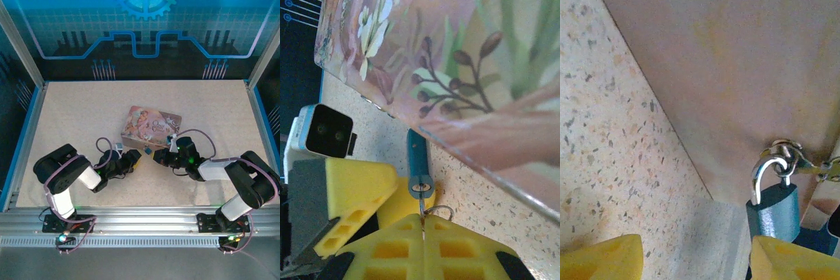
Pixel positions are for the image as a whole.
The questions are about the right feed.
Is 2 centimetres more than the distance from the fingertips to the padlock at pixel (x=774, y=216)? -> No
